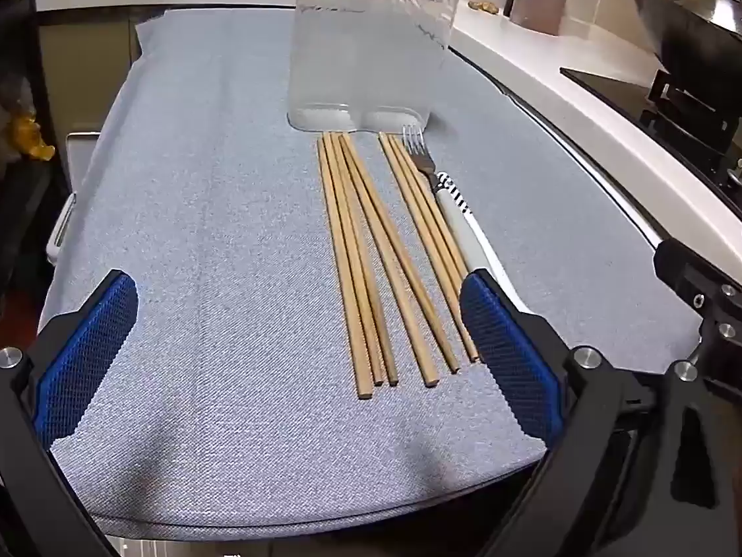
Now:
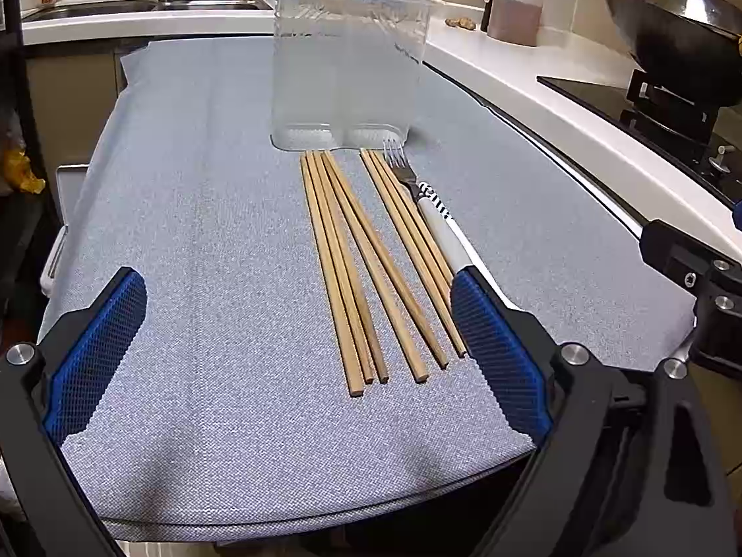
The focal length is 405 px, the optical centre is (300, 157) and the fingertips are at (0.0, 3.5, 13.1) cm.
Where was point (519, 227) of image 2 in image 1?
[535, 226]
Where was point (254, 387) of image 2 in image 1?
[260, 384]
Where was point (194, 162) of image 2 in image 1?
[205, 140]
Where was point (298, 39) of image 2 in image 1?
[321, 14]
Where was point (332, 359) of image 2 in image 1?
[342, 359]
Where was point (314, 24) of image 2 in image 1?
[338, 0]
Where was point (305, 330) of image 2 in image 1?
[315, 326]
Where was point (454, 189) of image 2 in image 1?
[472, 182]
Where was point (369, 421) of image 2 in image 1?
[376, 425]
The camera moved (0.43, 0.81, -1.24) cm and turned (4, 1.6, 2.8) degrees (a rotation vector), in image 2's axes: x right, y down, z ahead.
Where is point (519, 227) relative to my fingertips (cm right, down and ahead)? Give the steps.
Match in image 1: (535, 226)
Lens distortion: too large to triangulate
Depth by eye ≈ 30.2 cm
Right of the camera ≈ 18.5 cm
Down from the camera ≈ 5.9 cm
Offset = (right, down, depth) - fingertips = (18.5, 5.9, 30.2) - (0.0, 3.5, 13.1) = (18.5, 2.4, 17.1) cm
Between the fingers? no
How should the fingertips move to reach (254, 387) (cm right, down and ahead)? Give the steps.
Match in image 1: (260, 384)
Lens distortion: large, but it mostly cancels out here
With the camera's turn undone = (260, 384) rotated by (-4, -1.6, -2.8) degrees = (259, 426)
Parallax in y = 426 - 387 = 39 px
Pixels from centre = 426 - 157 = 269 px
Depth = (focal length * move down - pixels from centre * move ahead) / parallax = (405 * 0.81 - 269 * (-1.24)) / 39 = (328.05 - (-333.56)) / 39 = 661.61 / 39 = 17.0 cm
Right of the camera ≈ -2.2 cm
Down from the camera ≈ 10.9 cm
Offset = (right, down, depth) - fingertips = (-2.2, 10.9, 17.0) - (0.0, 3.5, 13.1) = (-2.2, 7.4, 3.9) cm
Between the fingers? no
